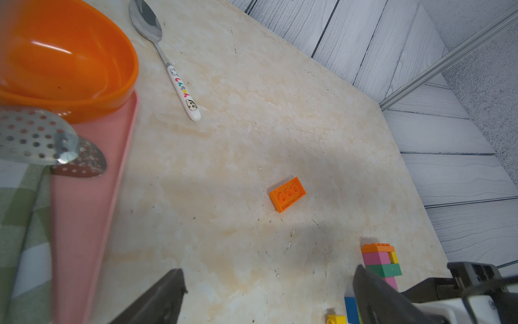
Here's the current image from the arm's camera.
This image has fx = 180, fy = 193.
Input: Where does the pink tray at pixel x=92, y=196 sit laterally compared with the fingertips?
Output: 6.0 inches to the left
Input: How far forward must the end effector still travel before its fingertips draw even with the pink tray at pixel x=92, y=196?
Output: About 2.8 inches
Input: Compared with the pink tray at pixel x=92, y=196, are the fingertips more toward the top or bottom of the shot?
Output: Bottom
